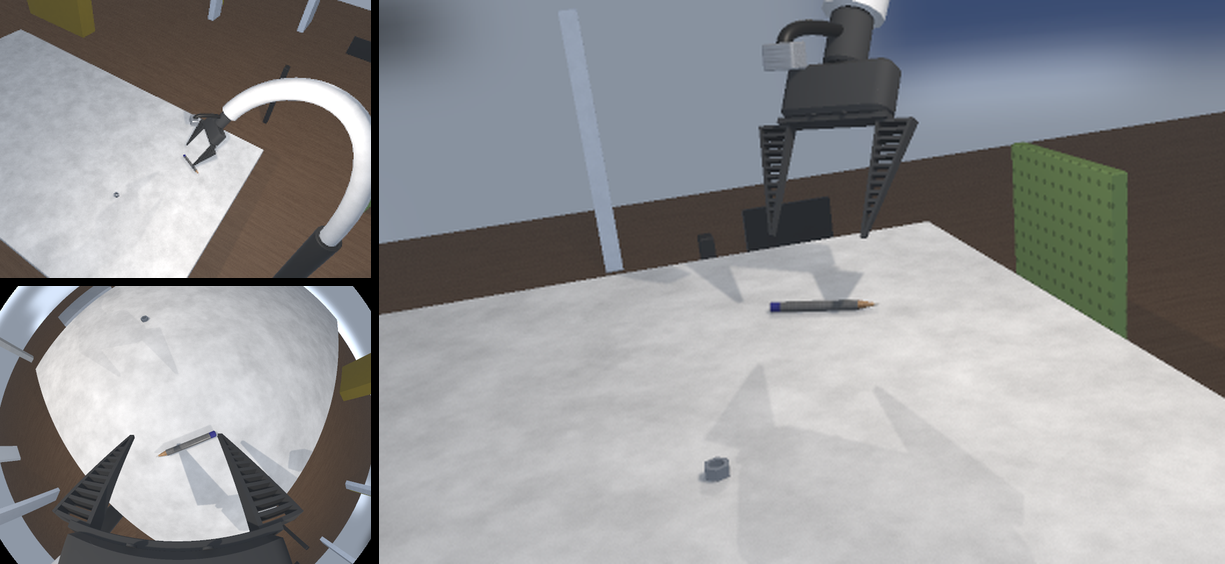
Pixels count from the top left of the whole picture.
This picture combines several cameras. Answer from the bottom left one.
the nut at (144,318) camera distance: 10 inches
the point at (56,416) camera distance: 9 inches
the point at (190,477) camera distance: 9 inches
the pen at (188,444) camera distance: 9 inches
